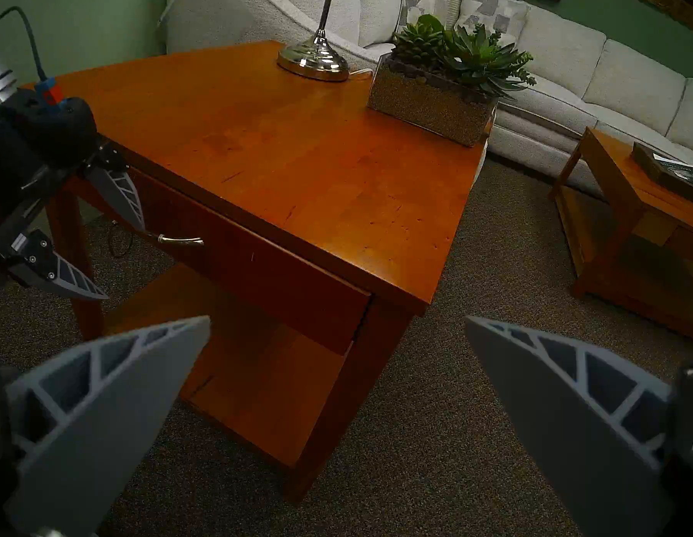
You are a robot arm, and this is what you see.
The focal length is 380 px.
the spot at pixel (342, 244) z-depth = 13 inches
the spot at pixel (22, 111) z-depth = 8 inches
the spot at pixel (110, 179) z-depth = 12 inches
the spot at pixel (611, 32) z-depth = 89 inches
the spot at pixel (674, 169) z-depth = 56 inches
